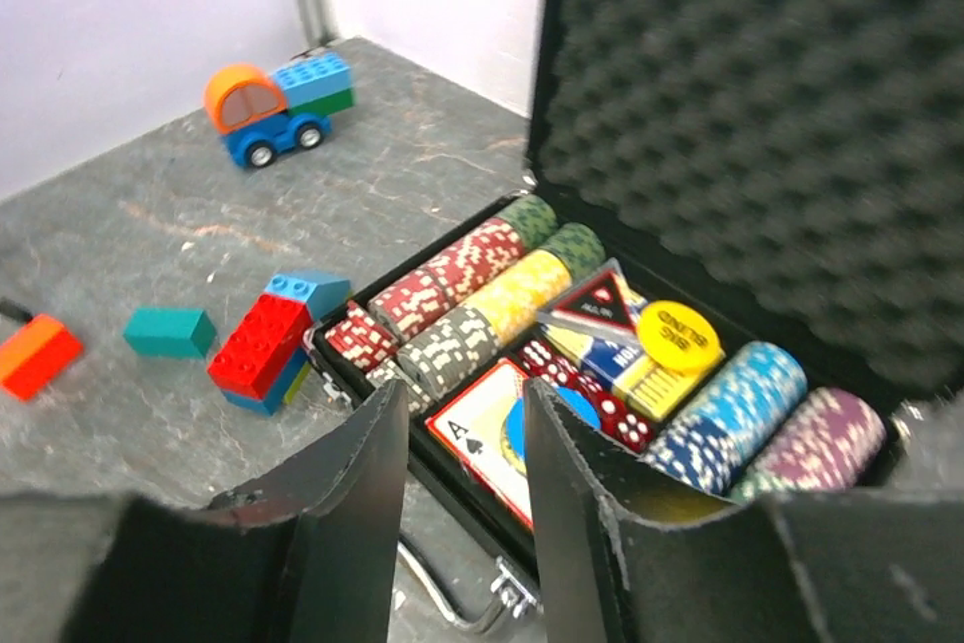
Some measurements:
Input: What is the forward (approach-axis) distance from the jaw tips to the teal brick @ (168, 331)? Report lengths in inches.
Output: 6.2 inches
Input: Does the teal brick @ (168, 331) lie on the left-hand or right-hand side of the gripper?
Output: left
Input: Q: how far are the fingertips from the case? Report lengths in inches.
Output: 9.7 inches
